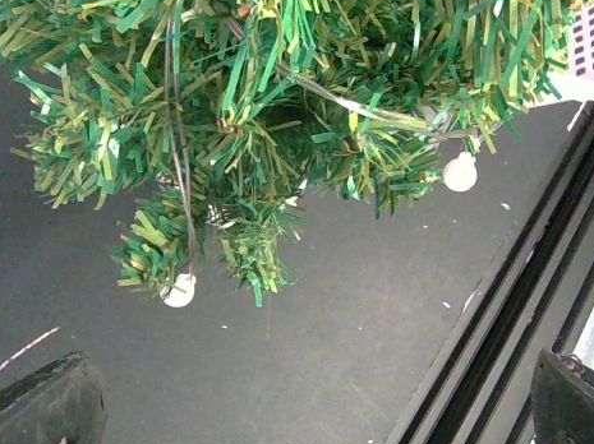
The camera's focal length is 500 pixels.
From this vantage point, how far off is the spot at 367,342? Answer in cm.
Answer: ~35.7 centimetres
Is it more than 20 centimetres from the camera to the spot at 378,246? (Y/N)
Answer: Y
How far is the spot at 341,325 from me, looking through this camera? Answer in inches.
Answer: ~13.9 inches
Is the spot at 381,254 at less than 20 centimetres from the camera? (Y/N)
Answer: N
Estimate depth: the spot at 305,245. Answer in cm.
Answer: ~35.9 centimetres
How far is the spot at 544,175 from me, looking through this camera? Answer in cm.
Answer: ~44.3 centimetres
